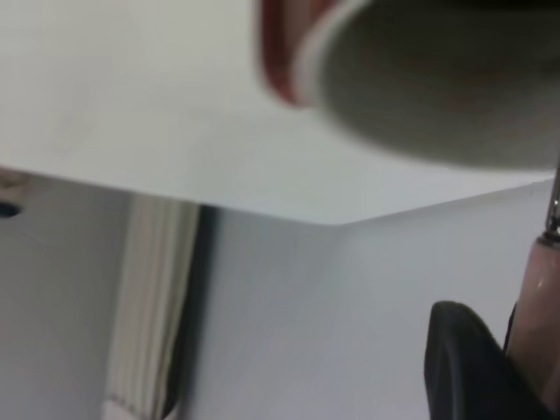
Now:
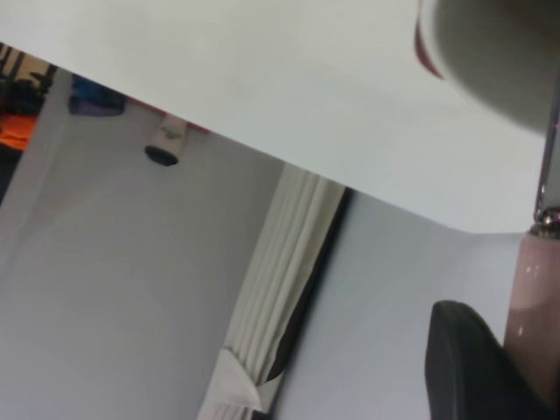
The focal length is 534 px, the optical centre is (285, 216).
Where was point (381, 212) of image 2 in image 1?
[242, 219]
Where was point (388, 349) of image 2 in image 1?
[277, 353]
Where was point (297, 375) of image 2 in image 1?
[191, 404]
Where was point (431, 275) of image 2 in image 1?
[303, 271]
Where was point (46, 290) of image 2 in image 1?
out of view
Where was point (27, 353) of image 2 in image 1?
out of view
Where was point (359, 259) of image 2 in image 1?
[230, 270]
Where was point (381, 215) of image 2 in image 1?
[242, 223]
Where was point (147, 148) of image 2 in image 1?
out of view
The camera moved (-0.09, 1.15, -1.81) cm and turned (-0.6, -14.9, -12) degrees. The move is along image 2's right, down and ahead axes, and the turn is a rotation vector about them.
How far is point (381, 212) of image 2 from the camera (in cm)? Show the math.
In image 1: (242, 219)
Lens distortion: small
With the camera's turn undone = (242, 219) rotated by (0.6, 14.9, 12) degrees = (382, 219)
Parallax in y = 219 - 212 = 7 px, too small to triangulate
Depth by eye ~ 91.2 cm
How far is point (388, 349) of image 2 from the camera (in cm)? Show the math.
In image 1: (277, 353)
Lens distortion: small
With the camera's turn undone = (277, 353) rotated by (0.6, 14.9, 12) degrees = (388, 360)
Parallax in y = 360 - 349 = 11 px
Pixels from centre = 360 - 216 = 144 px
Depth = (focal length * move down - pixels from centre * move ahead) / parallax = (534 * 1.15 - 144 * (-1.81)) / 11 = (614.1 - (-260.64)) / 11 = 874.74 / 11 = 79.5 cm
